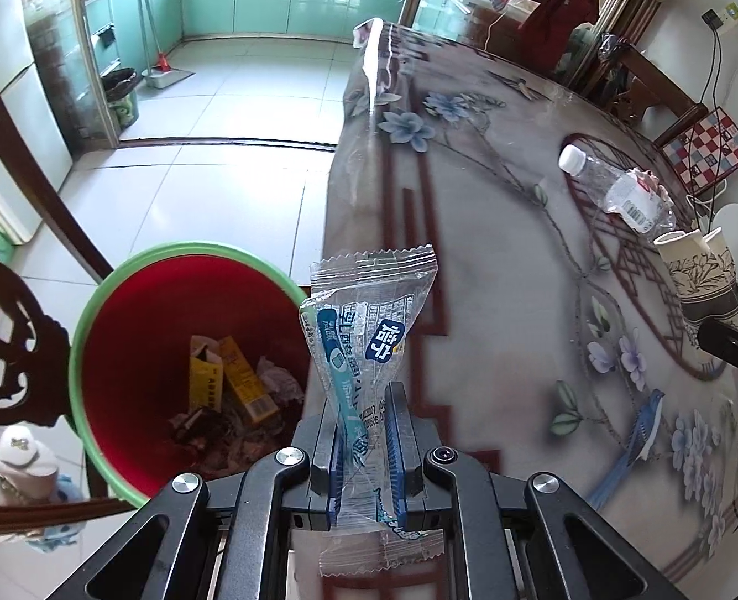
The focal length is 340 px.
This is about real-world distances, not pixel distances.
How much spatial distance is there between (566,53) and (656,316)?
46.41 inches

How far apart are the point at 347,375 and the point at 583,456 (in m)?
0.203

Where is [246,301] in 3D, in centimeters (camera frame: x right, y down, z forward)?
(-13.1, 0.1, 34.9)

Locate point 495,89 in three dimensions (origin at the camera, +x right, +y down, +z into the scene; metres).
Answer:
(0.189, -0.312, 0.410)

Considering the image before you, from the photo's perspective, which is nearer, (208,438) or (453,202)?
(453,202)

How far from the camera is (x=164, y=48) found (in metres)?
1.500

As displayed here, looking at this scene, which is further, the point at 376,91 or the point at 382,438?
the point at 376,91

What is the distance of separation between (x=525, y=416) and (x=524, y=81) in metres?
0.581

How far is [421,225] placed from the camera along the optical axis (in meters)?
0.244

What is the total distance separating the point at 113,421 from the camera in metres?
0.239

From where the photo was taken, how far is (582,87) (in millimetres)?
858

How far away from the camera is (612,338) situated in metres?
0.239

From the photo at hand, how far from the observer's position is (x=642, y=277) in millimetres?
292

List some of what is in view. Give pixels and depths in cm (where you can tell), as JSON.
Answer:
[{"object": "clear plastic wrapper", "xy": [371, 334]}, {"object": "table", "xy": [481, 323], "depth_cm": 21.6}]

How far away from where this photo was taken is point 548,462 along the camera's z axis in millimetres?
180

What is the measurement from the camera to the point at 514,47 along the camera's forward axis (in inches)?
32.32

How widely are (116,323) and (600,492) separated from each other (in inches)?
17.23

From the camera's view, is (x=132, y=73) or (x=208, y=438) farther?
(x=132, y=73)
